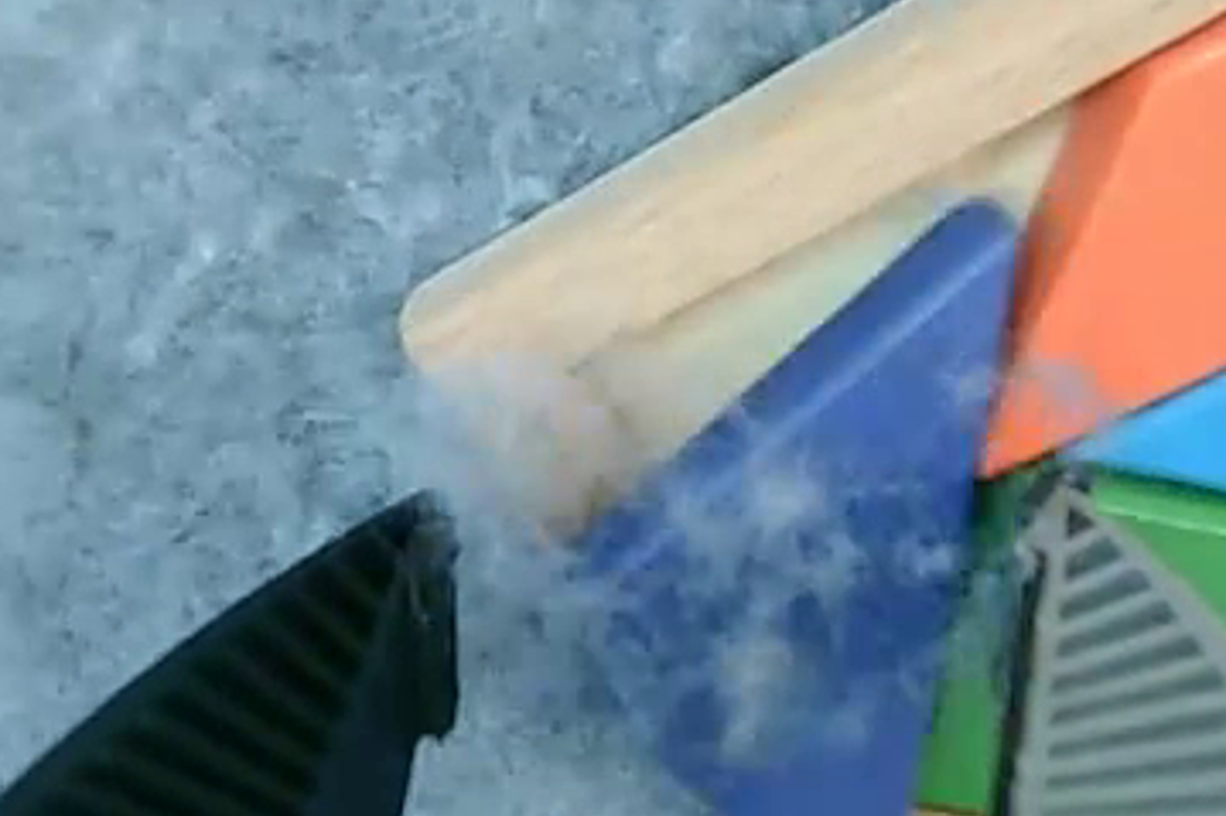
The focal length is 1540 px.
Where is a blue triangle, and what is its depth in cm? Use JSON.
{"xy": [780, 568], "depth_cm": 11.7}
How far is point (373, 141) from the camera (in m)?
0.115
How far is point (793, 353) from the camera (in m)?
0.120
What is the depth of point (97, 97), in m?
0.114
